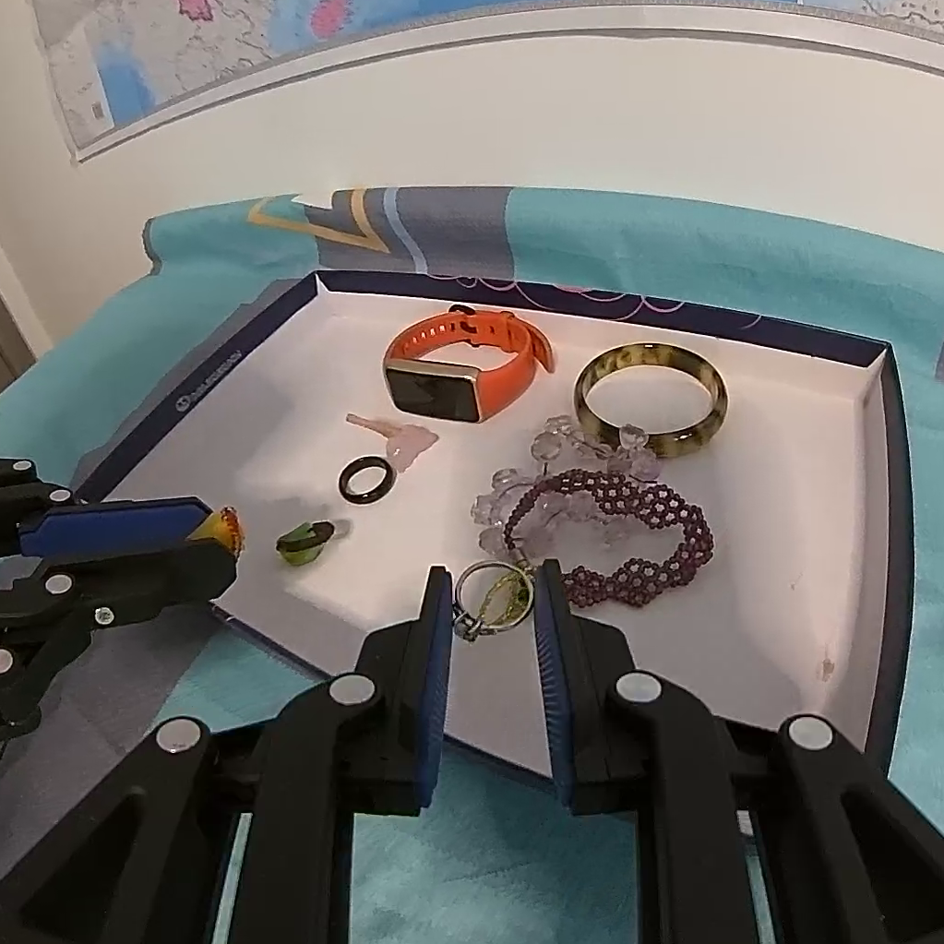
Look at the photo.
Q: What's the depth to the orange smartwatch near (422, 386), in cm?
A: ~22.8 cm
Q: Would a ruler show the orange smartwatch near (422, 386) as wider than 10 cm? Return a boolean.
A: false
